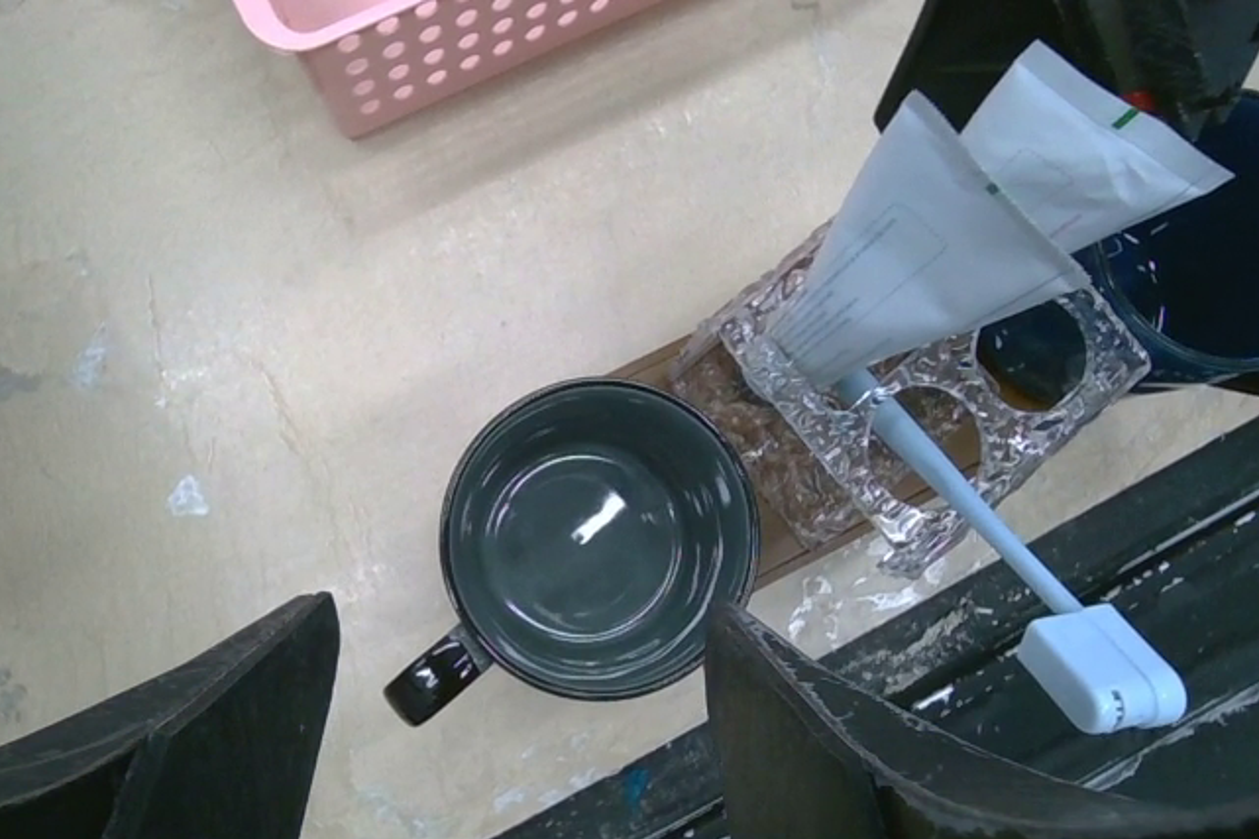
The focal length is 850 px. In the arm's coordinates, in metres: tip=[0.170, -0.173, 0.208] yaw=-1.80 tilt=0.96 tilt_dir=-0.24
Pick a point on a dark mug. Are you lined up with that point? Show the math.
Dark mug: at (600, 519)
Spot straight below the gripper: (528, 596)
Error right in the image ≈ 0.027 m
Error up in the image ≈ 0.029 m
Image right, in the arm's axes = (cos(yaw), sin(yaw)) = (cos(-1.80), sin(-1.80)) = (-0.227, -0.974)
Image up, in the arm's axes = (-sin(yaw), cos(yaw)) = (0.974, -0.227)
Move = error right · image right + error up · image up = 0.027 · (-0.227, -0.974) + 0.029 · (0.974, -0.227) = (0.022, -0.033) m
Target = tip + move = (0.170, -0.173) + (0.022, -0.033) = (0.192, -0.206) m
Distance to move = √(0.022² + (-0.033)²) = 0.040 m
Lined up (within 0.02 m)? 0.040 ≥ 0.02, so no
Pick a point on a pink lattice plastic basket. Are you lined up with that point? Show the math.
Pink lattice plastic basket: at (395, 54)
Spot straight below the gripper: (528, 596)
Error right in the image ≈ -0.051 m
Error up in the image ≈ 0.198 m
Image right, in the arm's axes = (cos(yaw), sin(yaw)) = (cos(-1.80), sin(-1.80)) = (-0.227, -0.974)
Image up, in the arm's axes = (-sin(yaw), cos(yaw)) = (0.974, -0.227)
Move = error right · image right + error up · image up = -0.051 · (-0.227, -0.974) + 0.198 · (0.974, -0.227) = (0.204, 0.005) m
Target = tip + move = (0.170, -0.173) + (0.204, 0.005) = (0.374, -0.168) m
Distance to move = √(0.204² + 0.005²) = 0.204 m
Lined up (within 0.02 m)? 0.204 ≥ 0.02, so no
